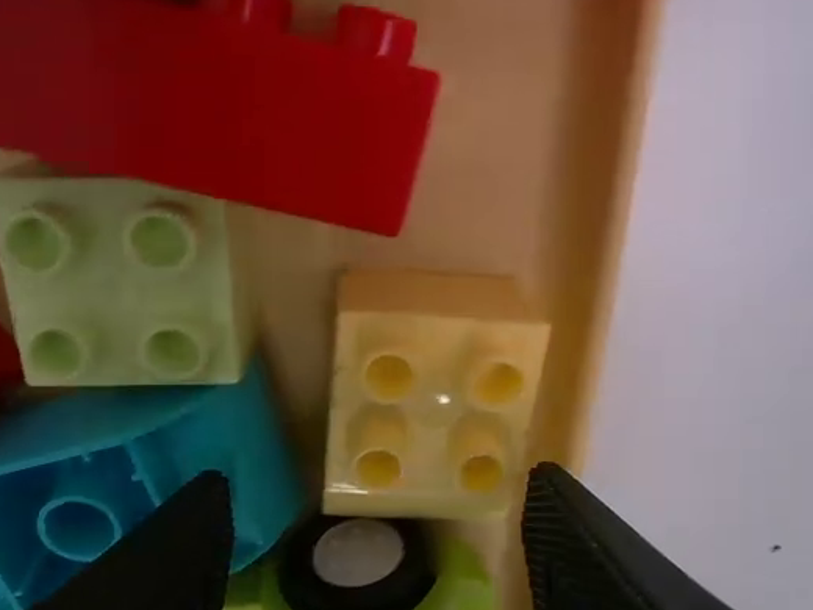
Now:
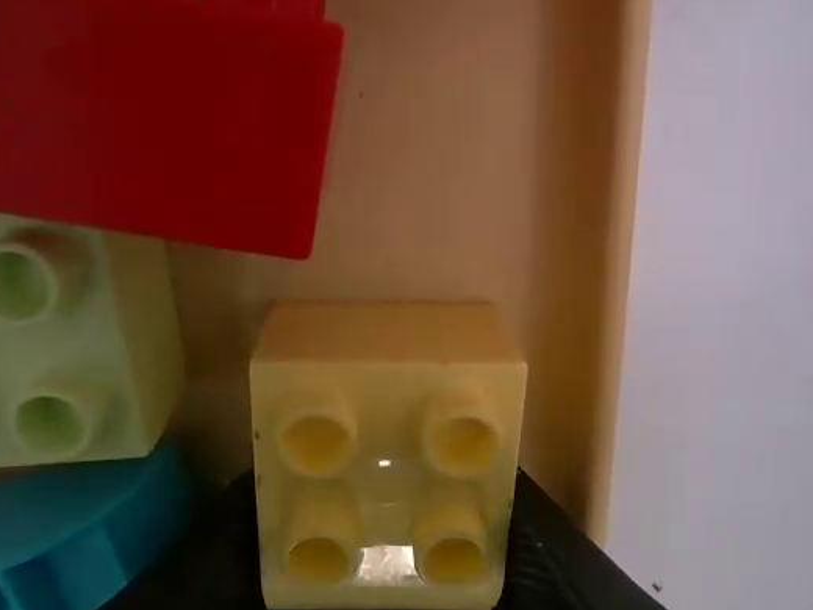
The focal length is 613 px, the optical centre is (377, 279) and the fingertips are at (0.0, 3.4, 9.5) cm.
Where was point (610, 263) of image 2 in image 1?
[608, 255]
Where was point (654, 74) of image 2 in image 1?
[654, 110]
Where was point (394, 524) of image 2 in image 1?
[434, 445]
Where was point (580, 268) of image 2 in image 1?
[584, 257]
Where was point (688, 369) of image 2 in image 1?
[662, 346]
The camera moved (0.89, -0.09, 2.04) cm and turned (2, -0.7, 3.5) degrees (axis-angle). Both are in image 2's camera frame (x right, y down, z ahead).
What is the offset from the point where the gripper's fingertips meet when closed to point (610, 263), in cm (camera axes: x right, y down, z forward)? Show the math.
Same point in image 1: (608, 255)
Lens distortion: small
With the camera's turn undone = (608, 255) rotated by (-2, 0.7, -3.5) degrees = (615, 262)
Shift in x = 615 - 610 = 5 px, too small to triangulate
Depth by eye ≈ 8.5 cm
Right of the camera = (x - centre x) × depth / focal length = (610 - 377) × 8.5 / 613 = 3.2 cm
Down from the camera = (y - centre y) × depth / focal length = (263 - 279) × 8.5 / 613 = -0.2 cm
From the fingertips = (right, down, depth) - fingertips = (3.2, -0.2, 8.5) - (0.0, 3.4, 9.5) = (3.2, -3.6, -1.0) cm
Between the fingers? no
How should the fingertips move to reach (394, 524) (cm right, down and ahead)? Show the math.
Same point in image 1: (434, 445)
Lens distortion: small
With the camera's turn undone = (434, 445) rotated by (-2, 0.7, -3.5) degrees = (453, 464)
Shift in y = 464 - 524 = -60 px
Pixels from centre = 464 - 279 = 185 px
Depth = (focal length × move down - pixels from centre × move ahead) / shift = (613 × (-0.09) - 185 × 2.04) / (-60) = (-55.17 - 377.4) / (-60) = -432.57 / (-60) = 7.2 cm
Right of the camera = (x - centre x) × depth / focal length = (394 - 377) × 7.2 / 613 = 0.2 cm
Down from the camera = (y - centre y) × depth / focal length = (524 - 279) × 7.2 / 613 = 2.9 cm
From the fingertips = (right, down, depth) - fingertips = (0.2, 2.9, 7.2) - (0.0, 3.4, 9.5) = (0.2, -0.5, -2.3) cm
Between the fingers? maybe
